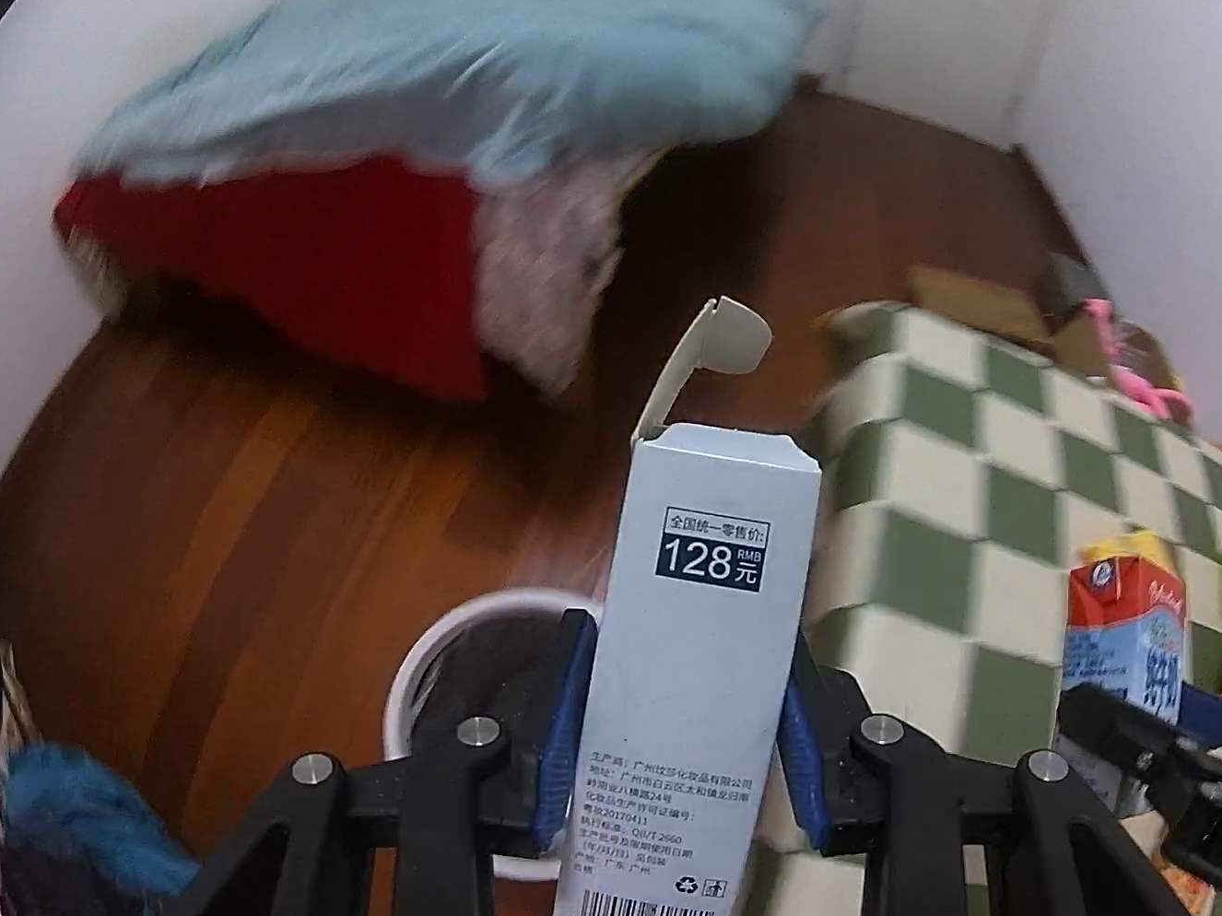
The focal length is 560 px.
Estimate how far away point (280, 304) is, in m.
0.776
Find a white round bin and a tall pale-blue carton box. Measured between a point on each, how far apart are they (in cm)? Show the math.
White round bin: at (419, 672), depth ≈ 43.8 cm
Tall pale-blue carton box: at (691, 681), depth ≈ 9.2 cm
Difference across the image ≈ 26.7 cm
Depth difference = 43.8 − 9.2 = 34.6 cm
Distance = √(difference across the image² + depth difference²) = √(26.7² + 34.6²) = 43.7 cm
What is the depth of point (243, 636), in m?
0.662
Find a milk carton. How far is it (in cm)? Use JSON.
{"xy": [1124, 635], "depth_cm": 12.9}
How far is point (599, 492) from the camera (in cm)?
85.8
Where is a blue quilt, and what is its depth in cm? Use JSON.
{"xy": [507, 36], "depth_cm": 41.8}
